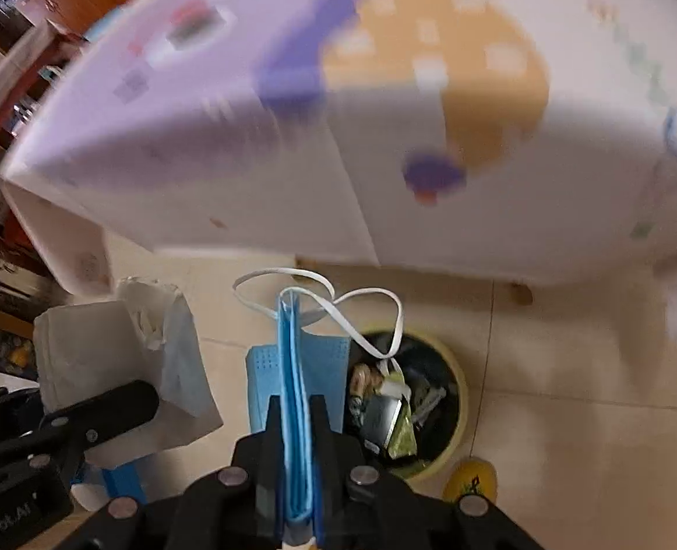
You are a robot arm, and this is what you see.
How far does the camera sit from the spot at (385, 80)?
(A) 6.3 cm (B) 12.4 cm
(B)
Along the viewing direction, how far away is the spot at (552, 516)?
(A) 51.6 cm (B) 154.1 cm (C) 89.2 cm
(A)
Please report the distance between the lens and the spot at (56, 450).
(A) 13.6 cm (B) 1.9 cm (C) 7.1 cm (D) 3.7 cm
(C)
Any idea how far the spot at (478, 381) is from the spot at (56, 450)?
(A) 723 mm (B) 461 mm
(A)
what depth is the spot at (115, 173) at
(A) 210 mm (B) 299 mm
(A)
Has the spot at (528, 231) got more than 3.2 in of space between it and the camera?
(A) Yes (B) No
(A)
